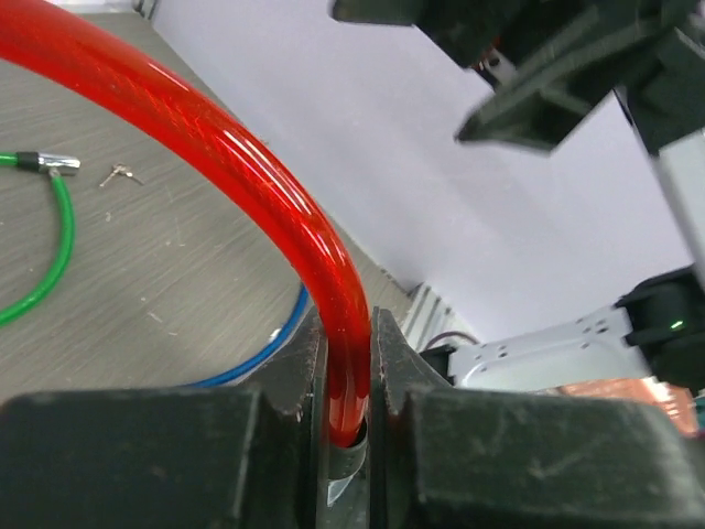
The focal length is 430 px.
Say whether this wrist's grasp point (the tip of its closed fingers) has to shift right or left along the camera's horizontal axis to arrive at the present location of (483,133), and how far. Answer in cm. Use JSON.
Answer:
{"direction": "right", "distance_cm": 5.0}

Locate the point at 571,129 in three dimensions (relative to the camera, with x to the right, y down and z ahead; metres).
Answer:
(0.101, -0.063, 0.198)

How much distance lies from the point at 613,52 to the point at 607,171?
0.553 meters

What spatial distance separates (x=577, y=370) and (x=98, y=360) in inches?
18.81

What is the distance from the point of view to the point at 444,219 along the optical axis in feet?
2.553

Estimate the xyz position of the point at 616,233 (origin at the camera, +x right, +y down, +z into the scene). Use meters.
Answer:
(0.417, -0.053, 0.678)

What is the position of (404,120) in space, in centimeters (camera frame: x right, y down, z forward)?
(8.6, -24.1, 71.4)

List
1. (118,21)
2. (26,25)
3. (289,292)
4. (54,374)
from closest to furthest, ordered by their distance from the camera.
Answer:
(26,25) < (54,374) < (289,292) < (118,21)

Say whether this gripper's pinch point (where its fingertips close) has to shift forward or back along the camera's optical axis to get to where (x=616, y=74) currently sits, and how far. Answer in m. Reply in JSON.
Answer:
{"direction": "forward", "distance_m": 0.033}

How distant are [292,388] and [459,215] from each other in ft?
2.369

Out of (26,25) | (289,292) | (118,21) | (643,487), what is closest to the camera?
(643,487)

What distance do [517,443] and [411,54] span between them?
2.347ft

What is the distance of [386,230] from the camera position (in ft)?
2.733

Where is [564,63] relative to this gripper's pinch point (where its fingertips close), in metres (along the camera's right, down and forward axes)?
(0.081, -0.093, 0.010)

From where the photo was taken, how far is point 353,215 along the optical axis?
84.1 centimetres

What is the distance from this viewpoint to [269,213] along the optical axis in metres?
0.091

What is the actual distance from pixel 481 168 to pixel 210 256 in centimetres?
44.7

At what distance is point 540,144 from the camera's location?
8.01 inches

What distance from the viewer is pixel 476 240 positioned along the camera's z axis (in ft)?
2.545

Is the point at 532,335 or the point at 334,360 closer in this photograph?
the point at 334,360

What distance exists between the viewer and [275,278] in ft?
2.054

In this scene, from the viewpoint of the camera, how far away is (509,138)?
0.187 metres

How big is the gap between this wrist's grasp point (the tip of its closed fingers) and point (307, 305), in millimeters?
488

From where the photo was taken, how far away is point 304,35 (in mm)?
704

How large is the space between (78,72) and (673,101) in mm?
297

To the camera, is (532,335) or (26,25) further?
(532,335)

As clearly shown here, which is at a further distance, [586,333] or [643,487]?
[586,333]
